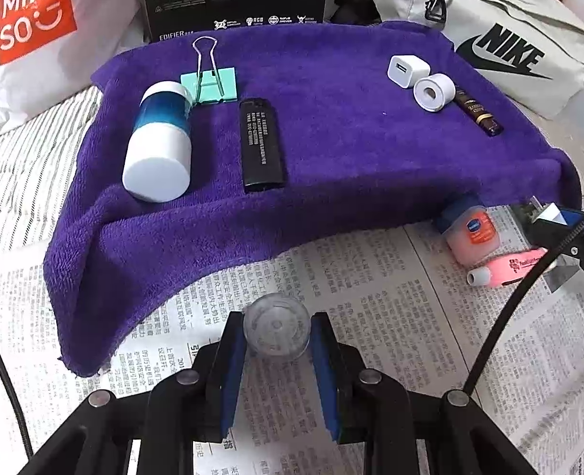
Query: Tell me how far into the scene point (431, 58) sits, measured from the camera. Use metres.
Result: 0.252 metres or so.
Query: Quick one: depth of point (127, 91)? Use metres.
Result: Roughly 0.173 metres from the viewpoint.
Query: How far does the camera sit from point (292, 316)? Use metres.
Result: Looks like 0.113 metres.
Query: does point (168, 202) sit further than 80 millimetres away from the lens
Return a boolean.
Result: true
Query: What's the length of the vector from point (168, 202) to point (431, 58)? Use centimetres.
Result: About 30.0 centimetres apart.
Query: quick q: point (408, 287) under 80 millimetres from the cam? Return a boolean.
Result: false
